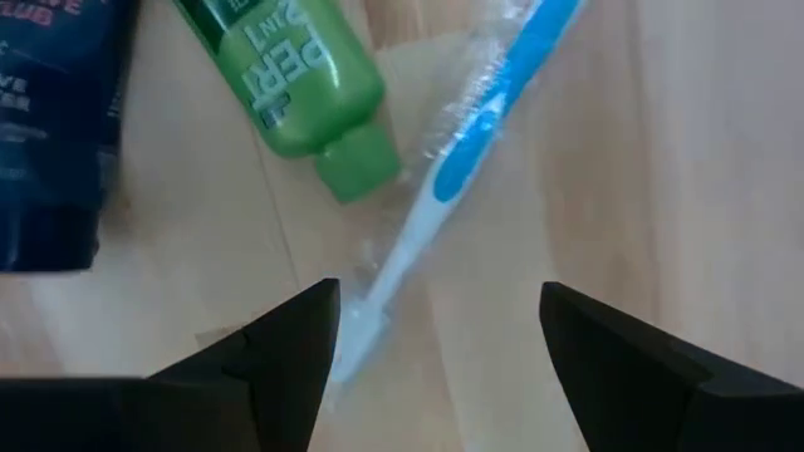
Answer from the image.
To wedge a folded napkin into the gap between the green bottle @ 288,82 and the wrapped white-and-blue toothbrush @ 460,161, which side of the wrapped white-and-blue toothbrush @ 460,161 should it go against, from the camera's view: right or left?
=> left
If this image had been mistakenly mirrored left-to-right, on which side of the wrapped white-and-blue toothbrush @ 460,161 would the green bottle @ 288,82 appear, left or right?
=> right
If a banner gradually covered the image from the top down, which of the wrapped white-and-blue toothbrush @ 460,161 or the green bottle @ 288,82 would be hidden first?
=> the green bottle
